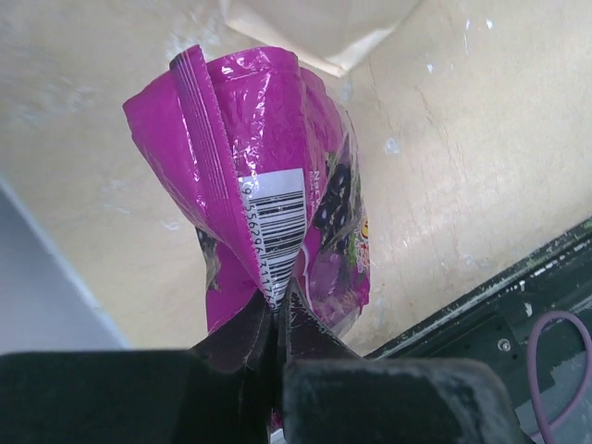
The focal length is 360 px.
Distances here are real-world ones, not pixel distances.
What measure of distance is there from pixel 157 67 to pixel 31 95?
122 millimetres

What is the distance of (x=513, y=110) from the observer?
0.36 m

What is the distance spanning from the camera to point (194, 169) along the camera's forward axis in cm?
11.7

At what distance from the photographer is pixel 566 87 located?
0.36 metres

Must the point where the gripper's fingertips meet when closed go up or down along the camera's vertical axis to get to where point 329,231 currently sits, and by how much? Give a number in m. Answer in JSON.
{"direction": "up", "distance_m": 0.022}

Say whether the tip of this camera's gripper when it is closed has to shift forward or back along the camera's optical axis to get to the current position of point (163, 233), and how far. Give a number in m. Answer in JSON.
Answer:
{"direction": "forward", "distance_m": 0.216}

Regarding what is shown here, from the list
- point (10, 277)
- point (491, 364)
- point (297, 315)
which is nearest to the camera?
point (297, 315)

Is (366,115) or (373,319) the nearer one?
(366,115)

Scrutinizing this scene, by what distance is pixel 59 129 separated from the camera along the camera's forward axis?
343 millimetres

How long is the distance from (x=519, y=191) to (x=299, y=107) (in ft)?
1.13

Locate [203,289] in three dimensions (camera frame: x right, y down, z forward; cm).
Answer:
(-10.2, 6.6, 37.4)

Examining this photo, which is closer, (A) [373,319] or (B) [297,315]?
(B) [297,315]

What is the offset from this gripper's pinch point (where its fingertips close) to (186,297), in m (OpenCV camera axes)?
(-0.111, 0.051, 0.227)

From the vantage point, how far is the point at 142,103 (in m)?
0.12

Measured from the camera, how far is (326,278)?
0.18 metres

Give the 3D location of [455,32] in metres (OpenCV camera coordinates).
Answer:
(0.152, -0.189, 0.349)

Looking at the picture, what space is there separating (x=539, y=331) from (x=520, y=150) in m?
0.20

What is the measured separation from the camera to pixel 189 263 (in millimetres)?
370

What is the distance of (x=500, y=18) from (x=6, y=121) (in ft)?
1.60

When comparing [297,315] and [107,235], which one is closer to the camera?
[297,315]

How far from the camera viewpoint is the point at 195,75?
0.11m

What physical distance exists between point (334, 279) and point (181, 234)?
22.7cm

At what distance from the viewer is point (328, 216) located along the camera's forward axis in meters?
0.16

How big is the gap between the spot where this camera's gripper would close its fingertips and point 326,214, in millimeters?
38

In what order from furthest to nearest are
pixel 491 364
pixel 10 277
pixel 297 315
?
pixel 491 364 → pixel 10 277 → pixel 297 315

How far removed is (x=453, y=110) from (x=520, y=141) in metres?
0.08

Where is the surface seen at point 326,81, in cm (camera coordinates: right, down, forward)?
(2.6, -13.9, 34.9)
